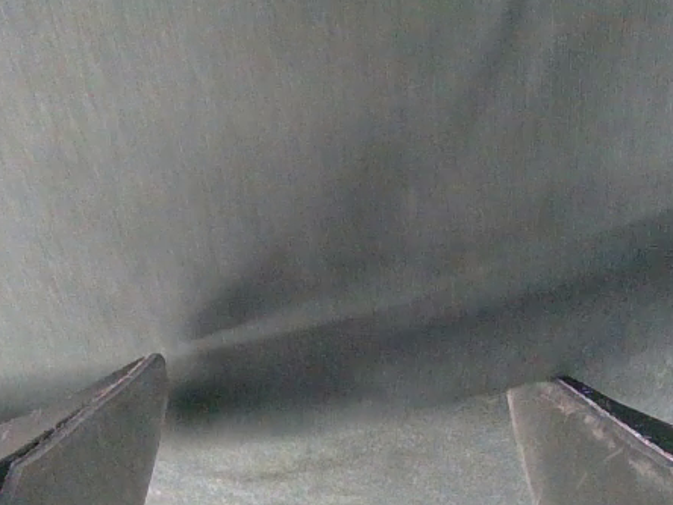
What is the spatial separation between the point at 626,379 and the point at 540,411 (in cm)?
3.4

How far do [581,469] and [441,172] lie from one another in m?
0.064

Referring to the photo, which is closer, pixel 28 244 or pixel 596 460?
pixel 596 460

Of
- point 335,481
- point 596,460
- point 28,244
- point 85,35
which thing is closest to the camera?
point 596,460

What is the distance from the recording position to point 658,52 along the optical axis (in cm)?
11.0

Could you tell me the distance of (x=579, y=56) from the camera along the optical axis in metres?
0.112

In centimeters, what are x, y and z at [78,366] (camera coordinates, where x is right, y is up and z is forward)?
(-7.5, -3.3, 17.1)

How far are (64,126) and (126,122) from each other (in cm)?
1.5

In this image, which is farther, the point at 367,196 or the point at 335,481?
the point at 335,481

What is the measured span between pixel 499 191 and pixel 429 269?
0.024 metres

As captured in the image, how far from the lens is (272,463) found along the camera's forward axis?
179 millimetres

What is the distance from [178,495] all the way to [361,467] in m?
0.066

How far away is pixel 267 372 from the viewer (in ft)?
0.528

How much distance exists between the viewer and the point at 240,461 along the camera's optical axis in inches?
7.10

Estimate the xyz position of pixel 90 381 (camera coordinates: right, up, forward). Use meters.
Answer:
(-0.073, -0.038, 0.173)

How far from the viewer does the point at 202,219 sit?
0.141 metres

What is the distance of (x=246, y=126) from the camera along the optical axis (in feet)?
0.423

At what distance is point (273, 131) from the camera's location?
12.8 centimetres

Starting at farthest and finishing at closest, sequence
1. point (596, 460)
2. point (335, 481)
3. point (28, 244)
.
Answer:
point (335, 481) → point (28, 244) → point (596, 460)

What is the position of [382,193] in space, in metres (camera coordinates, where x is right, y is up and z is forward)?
(0.010, 0.013, 0.131)

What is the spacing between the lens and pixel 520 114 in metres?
0.119

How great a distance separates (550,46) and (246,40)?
58mm

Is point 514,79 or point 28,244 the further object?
point 28,244
